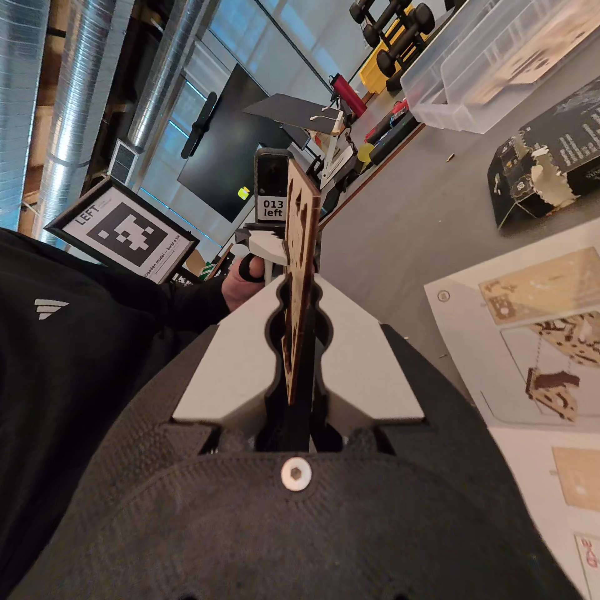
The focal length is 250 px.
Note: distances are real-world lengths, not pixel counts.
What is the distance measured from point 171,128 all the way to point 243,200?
238.8cm

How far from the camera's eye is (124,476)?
5.2 cm

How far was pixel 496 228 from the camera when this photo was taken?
220 mm

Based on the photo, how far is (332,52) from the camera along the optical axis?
12.571 feet

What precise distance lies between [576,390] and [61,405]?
0.339 m

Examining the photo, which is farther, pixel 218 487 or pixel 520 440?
pixel 520 440

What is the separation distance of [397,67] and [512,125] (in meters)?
1.001

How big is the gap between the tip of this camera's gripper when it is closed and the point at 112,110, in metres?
5.248

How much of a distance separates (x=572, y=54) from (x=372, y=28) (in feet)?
2.834

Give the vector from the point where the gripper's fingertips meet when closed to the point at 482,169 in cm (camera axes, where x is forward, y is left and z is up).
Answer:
(13.2, -20.6, 13.3)

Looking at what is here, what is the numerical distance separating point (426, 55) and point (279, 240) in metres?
0.474

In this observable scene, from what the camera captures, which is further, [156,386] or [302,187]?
[302,187]

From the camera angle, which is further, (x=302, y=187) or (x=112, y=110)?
(x=112, y=110)

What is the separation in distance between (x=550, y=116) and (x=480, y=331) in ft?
0.705

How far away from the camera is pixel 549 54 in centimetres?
29.2

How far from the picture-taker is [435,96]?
44.7cm

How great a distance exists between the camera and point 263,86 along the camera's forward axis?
163.72 inches

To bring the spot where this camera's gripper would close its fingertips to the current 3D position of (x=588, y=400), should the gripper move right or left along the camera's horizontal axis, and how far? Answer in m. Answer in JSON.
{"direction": "right", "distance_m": 0.124}

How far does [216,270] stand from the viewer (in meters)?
2.804

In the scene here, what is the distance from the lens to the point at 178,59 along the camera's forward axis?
351.8cm

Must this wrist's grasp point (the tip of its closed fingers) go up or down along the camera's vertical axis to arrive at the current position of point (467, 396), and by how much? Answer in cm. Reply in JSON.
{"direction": "down", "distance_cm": 7.6}

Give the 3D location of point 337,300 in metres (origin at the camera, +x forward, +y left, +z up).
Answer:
(0.109, -0.016, 0.000)

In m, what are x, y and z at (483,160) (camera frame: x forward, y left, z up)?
(0.292, -0.213, 0.162)

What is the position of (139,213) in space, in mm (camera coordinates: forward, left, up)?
(796, 507, 274)

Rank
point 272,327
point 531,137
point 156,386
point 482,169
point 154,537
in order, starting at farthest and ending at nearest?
point 482,169, point 531,137, point 272,327, point 156,386, point 154,537

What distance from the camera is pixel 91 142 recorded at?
3.085 m

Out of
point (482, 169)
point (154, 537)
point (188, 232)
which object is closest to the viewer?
point (154, 537)
